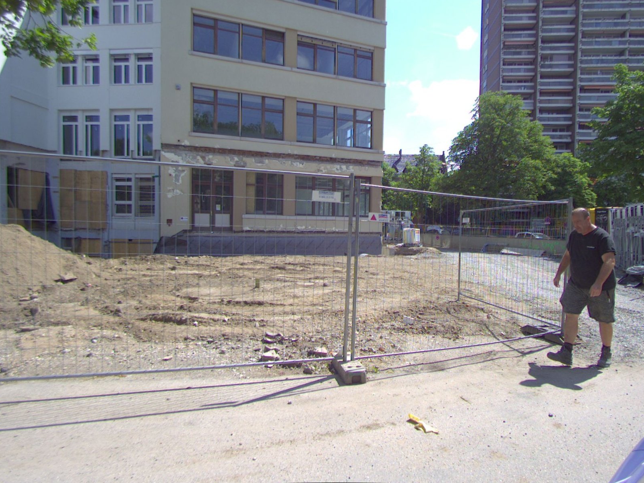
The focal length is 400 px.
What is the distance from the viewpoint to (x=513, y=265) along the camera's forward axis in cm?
1681

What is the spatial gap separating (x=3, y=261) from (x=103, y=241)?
21020 mm

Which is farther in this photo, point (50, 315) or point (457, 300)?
point (457, 300)

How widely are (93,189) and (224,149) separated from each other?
11.6 m

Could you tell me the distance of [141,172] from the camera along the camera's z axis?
27440 millimetres

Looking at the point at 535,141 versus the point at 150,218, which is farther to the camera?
the point at 535,141

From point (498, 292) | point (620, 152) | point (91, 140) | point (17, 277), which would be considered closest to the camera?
point (17, 277)

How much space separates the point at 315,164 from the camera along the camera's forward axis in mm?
24125

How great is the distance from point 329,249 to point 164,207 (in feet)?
31.5

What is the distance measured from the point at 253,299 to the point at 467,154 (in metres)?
30.0

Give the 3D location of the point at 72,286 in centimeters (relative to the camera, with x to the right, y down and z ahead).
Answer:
(-567, 98, 933)

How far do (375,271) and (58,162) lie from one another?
25.6m

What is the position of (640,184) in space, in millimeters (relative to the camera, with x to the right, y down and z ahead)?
(18327, -3126, 22196)

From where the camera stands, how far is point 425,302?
793 centimetres

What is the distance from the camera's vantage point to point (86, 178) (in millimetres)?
27949

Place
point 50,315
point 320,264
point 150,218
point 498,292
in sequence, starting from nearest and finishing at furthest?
point 50,315 → point 498,292 → point 320,264 → point 150,218

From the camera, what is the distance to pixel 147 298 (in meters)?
8.09

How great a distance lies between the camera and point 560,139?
63051mm

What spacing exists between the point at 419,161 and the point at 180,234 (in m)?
30.2

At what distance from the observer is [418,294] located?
9.09 metres

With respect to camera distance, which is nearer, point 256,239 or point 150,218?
point 256,239

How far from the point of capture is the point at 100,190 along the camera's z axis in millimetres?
27797

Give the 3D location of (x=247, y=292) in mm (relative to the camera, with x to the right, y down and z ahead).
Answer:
(-1613, 1054, 8765)
